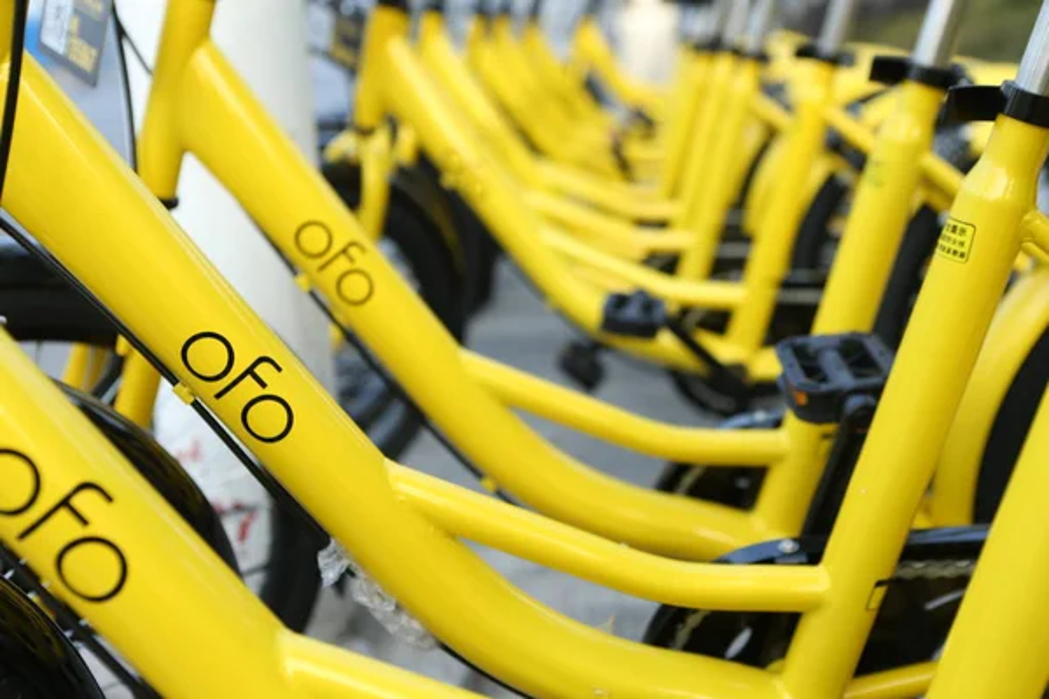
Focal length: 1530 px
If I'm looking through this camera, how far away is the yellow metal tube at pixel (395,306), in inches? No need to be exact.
Approx. 47 inches.
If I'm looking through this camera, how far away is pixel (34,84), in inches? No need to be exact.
Approx. 35 inches.
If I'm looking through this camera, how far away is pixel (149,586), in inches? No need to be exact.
Approx. 34 inches.
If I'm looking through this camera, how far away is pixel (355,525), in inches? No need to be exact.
Approx. 39 inches.
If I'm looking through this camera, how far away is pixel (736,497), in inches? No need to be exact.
Approx. 53 inches.
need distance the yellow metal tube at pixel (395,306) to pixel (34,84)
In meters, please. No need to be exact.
Approx. 0.37 meters.
